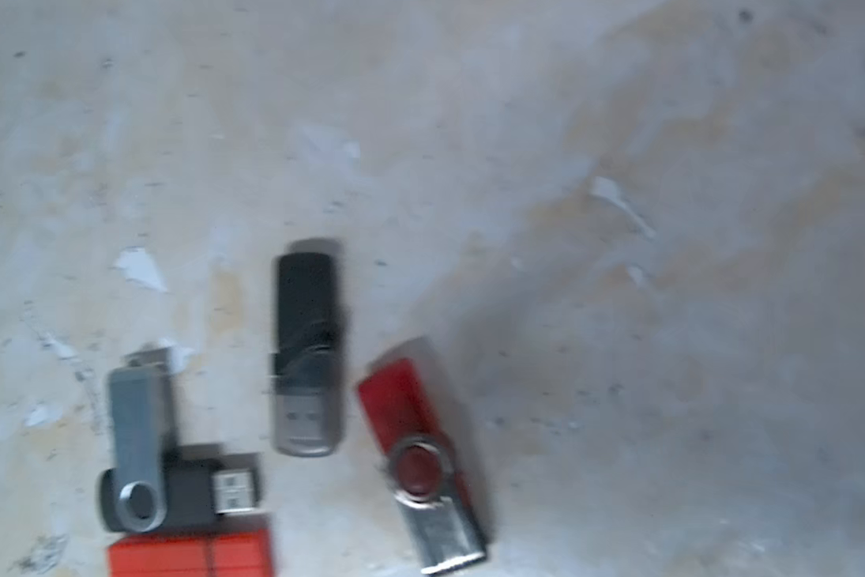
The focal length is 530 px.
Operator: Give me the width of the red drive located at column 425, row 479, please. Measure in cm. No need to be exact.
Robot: 2 centimetres
